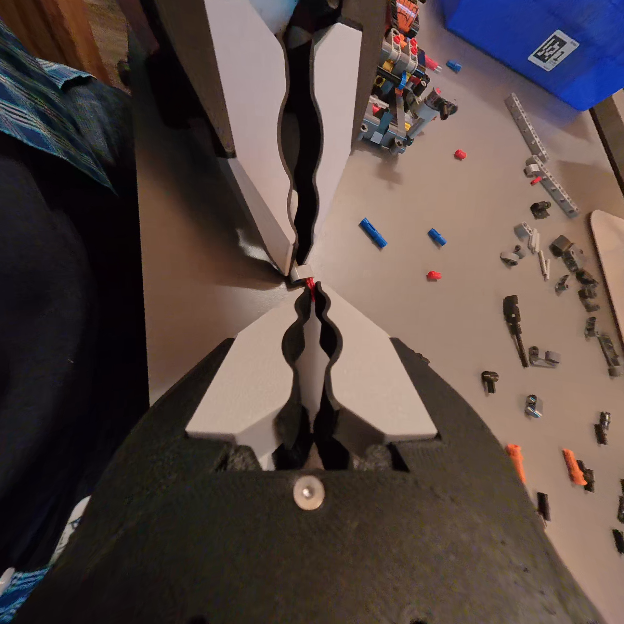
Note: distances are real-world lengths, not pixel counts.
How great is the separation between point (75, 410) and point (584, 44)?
1.873 feet

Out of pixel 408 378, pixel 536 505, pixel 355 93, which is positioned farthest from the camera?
pixel 536 505

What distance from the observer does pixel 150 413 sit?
68mm

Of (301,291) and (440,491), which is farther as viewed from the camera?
(301,291)

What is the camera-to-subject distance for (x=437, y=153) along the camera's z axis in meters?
0.234

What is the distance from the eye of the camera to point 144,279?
5.01 inches

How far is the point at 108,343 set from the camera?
0.140 m

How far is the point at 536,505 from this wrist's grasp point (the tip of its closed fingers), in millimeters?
221

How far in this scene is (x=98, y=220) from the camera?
0.477ft

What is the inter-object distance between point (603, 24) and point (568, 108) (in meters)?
0.106

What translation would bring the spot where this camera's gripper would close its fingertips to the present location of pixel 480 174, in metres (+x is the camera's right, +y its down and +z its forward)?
(0.161, -0.117, 0.099)

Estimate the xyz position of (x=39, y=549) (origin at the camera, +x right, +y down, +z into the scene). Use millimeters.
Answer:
(-148, 129, 142)

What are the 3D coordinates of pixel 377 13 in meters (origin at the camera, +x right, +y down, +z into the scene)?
(0.026, -0.121, 0.106)

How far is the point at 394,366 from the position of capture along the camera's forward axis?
83mm

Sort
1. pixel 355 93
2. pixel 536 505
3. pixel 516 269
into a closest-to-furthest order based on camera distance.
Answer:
pixel 355 93, pixel 536 505, pixel 516 269

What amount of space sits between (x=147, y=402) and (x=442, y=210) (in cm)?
26.3

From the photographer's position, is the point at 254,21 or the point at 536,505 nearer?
the point at 254,21

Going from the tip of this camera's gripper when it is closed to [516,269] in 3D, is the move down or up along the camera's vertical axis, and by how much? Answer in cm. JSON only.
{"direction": "up", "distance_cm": 2.3}

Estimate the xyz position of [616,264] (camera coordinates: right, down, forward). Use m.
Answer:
(0.354, -0.055, 0.304)

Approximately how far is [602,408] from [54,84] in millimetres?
489

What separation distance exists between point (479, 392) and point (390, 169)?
181 millimetres

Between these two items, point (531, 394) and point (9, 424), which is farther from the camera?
point (531, 394)

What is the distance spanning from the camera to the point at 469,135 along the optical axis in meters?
0.259

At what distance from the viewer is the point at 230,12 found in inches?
3.11

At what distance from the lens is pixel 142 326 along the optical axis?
15.3 centimetres

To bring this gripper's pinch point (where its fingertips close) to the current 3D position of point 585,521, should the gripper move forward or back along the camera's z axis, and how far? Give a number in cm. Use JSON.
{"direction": "forward", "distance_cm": 4.6}

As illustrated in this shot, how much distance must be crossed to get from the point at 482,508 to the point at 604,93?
56.5 centimetres
